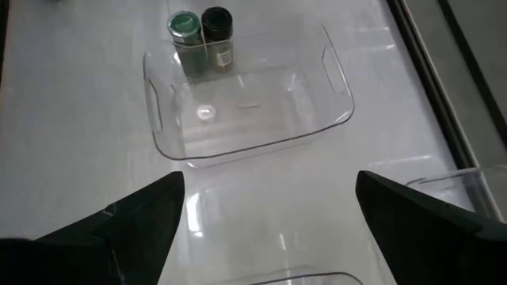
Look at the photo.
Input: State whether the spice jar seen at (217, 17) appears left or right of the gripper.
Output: Left.
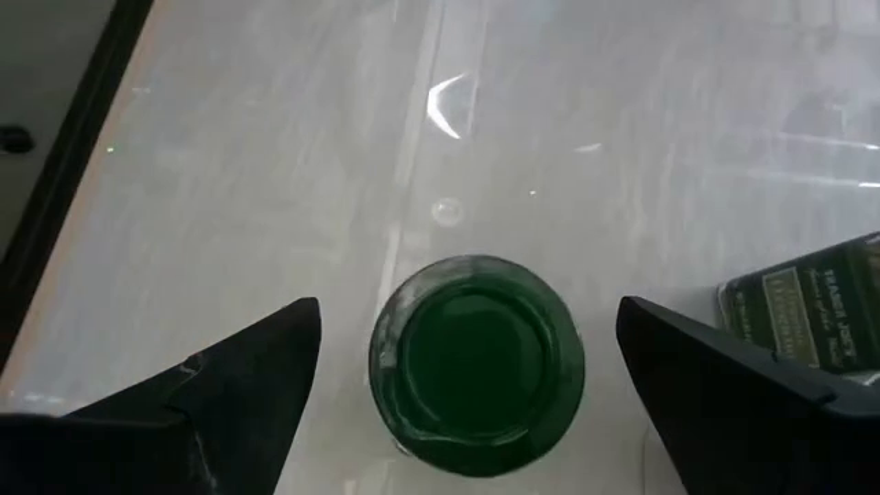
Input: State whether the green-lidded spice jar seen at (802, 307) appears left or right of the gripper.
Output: Right.
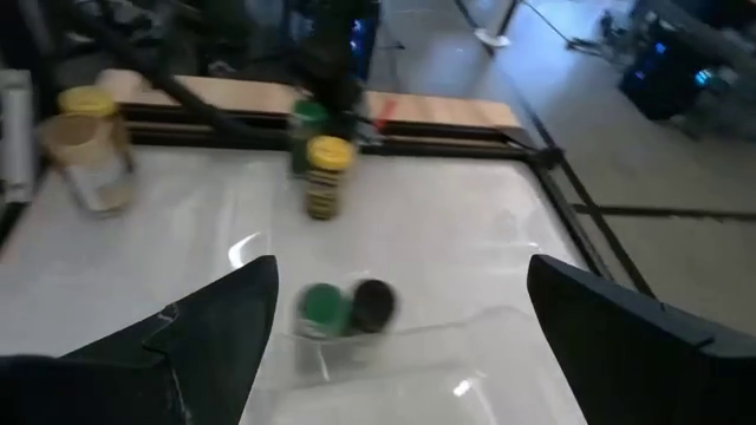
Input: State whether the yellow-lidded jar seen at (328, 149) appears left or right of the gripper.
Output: Left.
